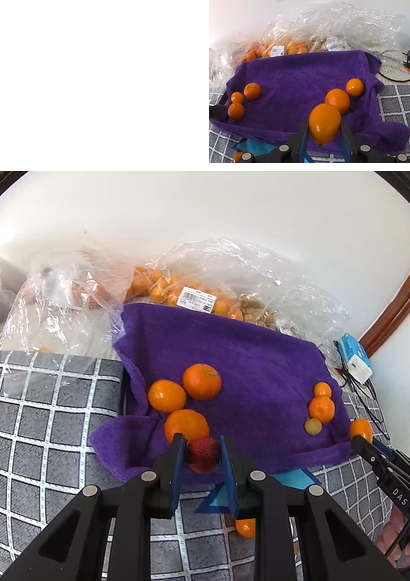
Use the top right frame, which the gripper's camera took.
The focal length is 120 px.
1. Length of the straight line joining point [252, 137] and the oval orange fruit @ [324, 122], in centimetres? Tell me briefly.
About 14.2 cm.
2. What is the depth value of the oval orange fruit @ [324, 122], in centimetres? Answer in a sentence.
I'd estimate 10.4 cm.
3. Roughly how far is point [374, 79] from the purple towel @ [297, 77] in the actual scene, in centimetres? Answer in a sentence.
I get 16.9 cm.
4. From this vantage point, how far off is the purple towel @ [297, 77], in centimetres? Answer in a sentence.
The camera is 29.0 cm from the purple towel @ [297, 77].
5. From the camera's point of view, which is nearer: point [324, 108] or point [252, 137]? Tell me briefly.
Closer: point [324, 108]
